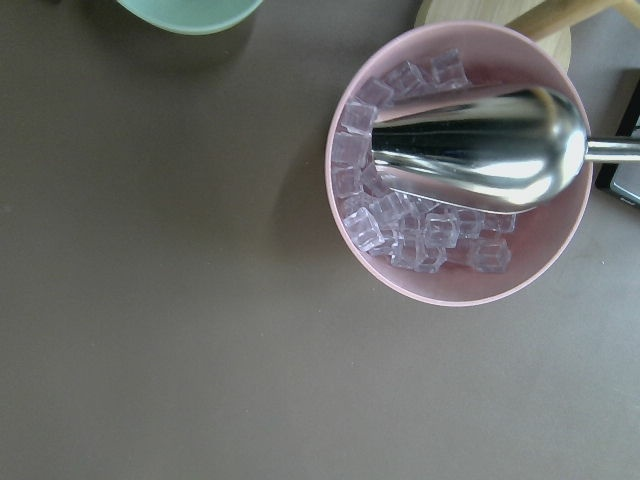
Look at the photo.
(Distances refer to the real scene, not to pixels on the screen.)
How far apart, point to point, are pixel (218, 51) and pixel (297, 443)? 349 mm
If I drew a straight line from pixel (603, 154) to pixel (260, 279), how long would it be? 280 mm
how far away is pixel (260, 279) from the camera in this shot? 402 mm
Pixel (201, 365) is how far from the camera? 400 mm
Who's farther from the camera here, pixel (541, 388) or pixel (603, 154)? pixel (541, 388)
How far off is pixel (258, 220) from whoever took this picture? 397 mm
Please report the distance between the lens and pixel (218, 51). 378 mm
